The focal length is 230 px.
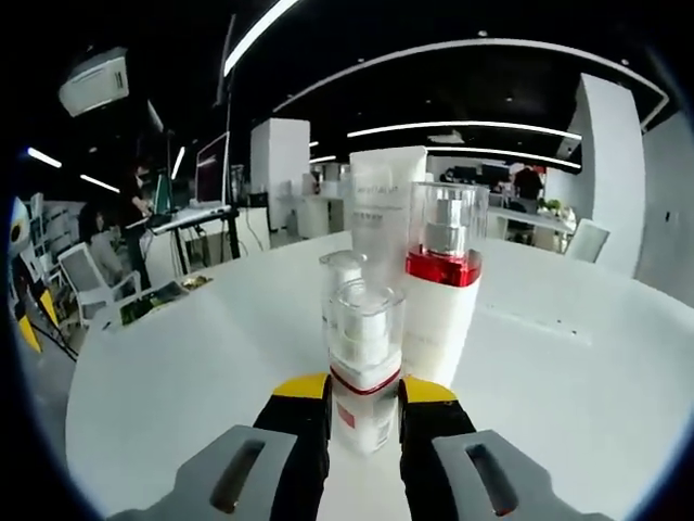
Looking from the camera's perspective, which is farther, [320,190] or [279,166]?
[279,166]

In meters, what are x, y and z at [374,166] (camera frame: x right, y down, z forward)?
(0.008, -0.065, 0.130)

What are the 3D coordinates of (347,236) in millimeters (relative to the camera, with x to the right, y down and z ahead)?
(-46, -118, 748)

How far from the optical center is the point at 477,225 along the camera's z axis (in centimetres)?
10.1

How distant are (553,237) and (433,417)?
448.3cm

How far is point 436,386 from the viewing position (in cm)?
9.1

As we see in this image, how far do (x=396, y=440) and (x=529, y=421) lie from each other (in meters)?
0.115

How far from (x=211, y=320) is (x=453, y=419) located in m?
0.319

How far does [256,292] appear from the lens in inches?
14.03

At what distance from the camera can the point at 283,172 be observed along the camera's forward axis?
4034 mm

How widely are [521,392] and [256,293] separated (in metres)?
0.388

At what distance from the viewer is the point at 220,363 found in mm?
196

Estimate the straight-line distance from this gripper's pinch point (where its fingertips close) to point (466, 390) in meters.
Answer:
0.105

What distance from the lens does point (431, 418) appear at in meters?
0.069

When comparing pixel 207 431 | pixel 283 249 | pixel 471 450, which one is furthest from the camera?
pixel 283 249

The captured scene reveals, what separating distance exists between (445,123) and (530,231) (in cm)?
286.9

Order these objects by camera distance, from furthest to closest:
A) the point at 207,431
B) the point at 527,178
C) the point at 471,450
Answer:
the point at 527,178, the point at 207,431, the point at 471,450

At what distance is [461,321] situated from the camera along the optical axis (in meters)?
0.109

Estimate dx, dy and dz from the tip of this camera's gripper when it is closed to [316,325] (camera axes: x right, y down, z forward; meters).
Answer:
(-0.068, 0.010, 0.148)

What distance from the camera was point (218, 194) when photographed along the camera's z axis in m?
0.584

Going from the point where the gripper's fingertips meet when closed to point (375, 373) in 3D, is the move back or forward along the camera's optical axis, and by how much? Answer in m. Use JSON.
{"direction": "back", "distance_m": 0.041}

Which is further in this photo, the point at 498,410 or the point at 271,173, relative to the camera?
the point at 271,173

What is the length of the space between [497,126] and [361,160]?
517.9cm

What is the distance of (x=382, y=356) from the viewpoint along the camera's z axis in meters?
0.087

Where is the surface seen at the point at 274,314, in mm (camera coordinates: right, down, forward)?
(-119, 58, 296)

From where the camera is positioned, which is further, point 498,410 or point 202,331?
point 202,331

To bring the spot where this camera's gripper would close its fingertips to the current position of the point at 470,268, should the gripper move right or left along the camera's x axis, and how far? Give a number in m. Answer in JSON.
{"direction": "right", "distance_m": 0.040}
